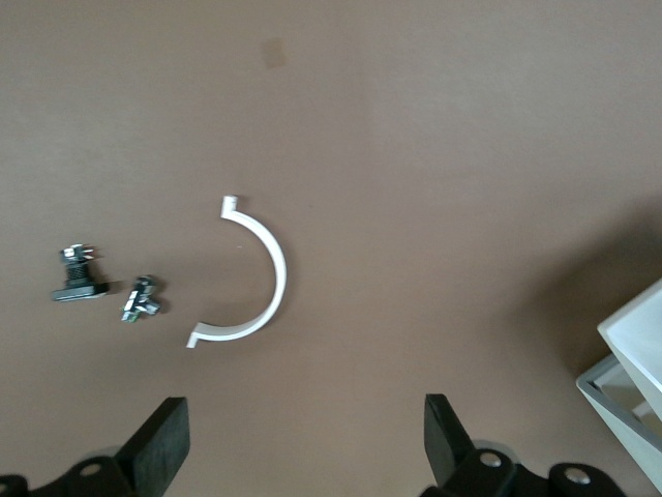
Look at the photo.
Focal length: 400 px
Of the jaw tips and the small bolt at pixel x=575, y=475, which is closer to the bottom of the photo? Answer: The small bolt at pixel x=575, y=475 is closer to the bottom edge than the jaw tips.
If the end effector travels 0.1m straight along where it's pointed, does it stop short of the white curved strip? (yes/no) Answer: yes
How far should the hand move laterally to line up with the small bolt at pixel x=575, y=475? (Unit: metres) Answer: It comes to 0.069m right.
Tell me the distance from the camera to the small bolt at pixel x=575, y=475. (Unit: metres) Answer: 0.096m, roughly.
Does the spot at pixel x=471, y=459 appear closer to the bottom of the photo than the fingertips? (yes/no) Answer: Yes.
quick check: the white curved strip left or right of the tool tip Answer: My answer: left.
